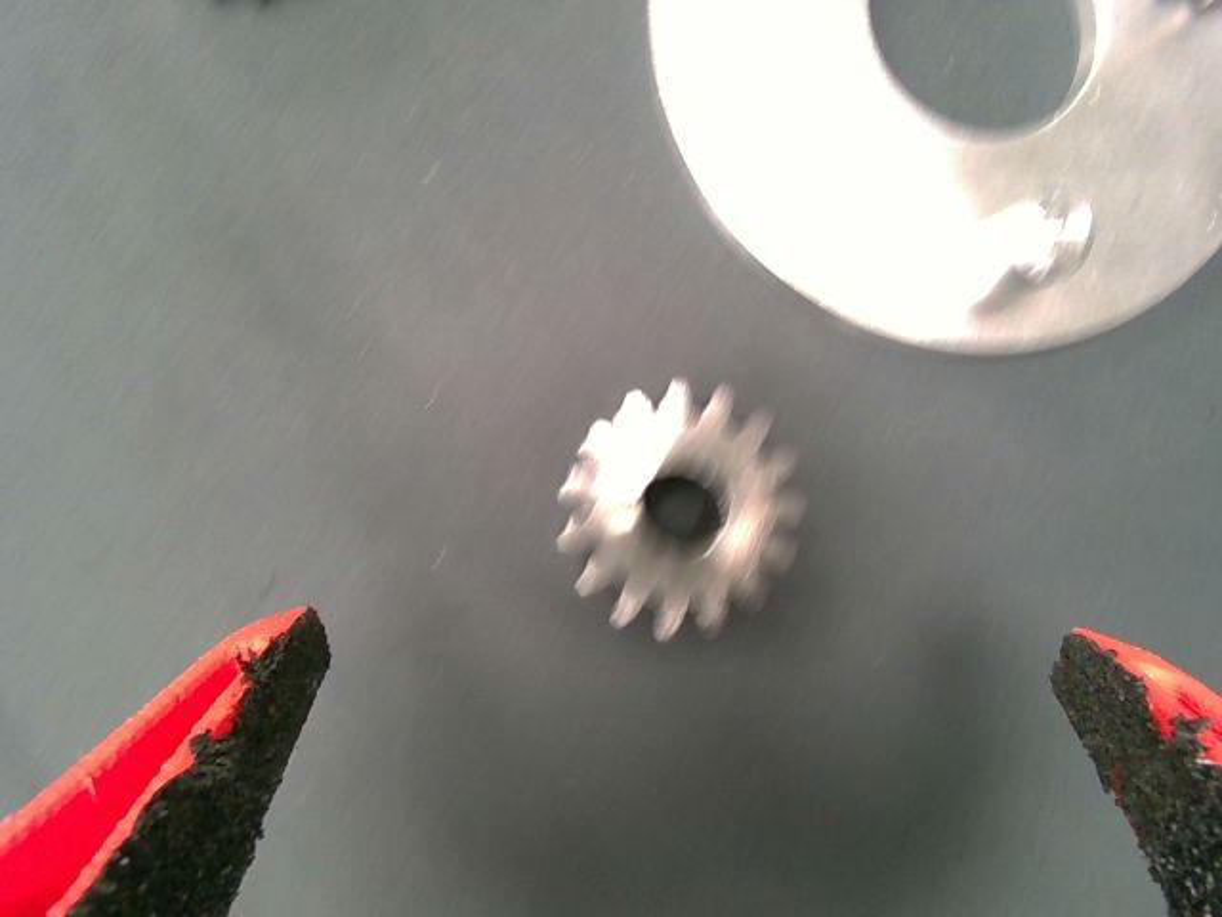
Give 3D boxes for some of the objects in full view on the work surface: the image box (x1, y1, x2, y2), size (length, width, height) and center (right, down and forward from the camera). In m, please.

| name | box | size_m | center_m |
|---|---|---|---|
| small metal gear | [558, 380, 806, 640] | [0.041, 0.038, 0.025] | [0.011, 0.009, 0.135] |

